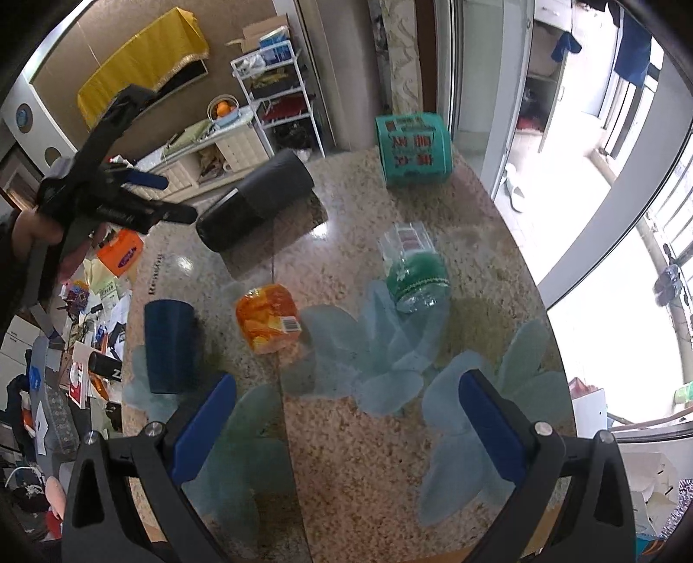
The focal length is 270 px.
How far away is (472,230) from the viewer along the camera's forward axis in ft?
1.040

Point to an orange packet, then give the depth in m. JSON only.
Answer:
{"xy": [266, 318], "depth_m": 0.249}

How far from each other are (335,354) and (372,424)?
8.5cm

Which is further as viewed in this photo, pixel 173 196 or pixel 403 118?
pixel 173 196

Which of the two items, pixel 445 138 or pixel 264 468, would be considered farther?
pixel 445 138

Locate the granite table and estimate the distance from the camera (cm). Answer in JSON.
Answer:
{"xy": [346, 455], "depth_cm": 23.6}

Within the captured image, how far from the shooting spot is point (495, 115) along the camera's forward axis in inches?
26.20

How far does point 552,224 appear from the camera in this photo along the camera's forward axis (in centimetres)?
111.5

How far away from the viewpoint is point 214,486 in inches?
9.19

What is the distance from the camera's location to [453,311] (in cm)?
27.9

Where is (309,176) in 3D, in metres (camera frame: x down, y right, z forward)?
(-0.165, -0.055, 0.340)

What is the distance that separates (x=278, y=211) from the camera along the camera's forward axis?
36.1 centimetres

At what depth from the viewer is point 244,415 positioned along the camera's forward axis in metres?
0.269

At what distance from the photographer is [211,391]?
90 millimetres

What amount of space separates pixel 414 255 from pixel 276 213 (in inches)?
8.64

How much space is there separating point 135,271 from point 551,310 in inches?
54.79

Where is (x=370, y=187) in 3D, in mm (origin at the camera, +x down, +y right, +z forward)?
(-161, 30, 373)

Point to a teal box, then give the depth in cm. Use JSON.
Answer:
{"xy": [413, 150], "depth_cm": 28.6}

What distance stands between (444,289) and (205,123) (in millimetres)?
1870

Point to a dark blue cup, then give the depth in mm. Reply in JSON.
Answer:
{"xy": [169, 344], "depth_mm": 263}

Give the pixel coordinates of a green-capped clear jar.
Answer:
(413, 269)

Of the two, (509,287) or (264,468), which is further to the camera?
(509,287)
